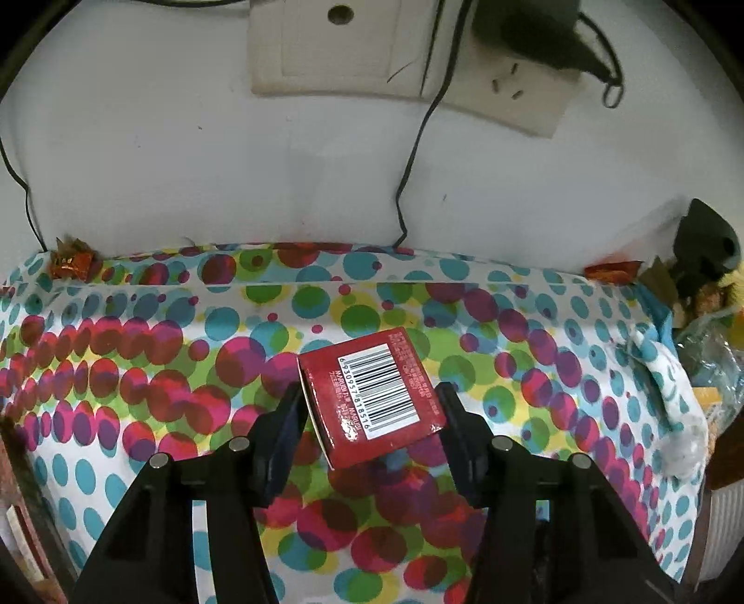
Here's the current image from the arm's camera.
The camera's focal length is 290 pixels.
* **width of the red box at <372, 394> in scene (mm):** 46
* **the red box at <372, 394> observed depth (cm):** 10
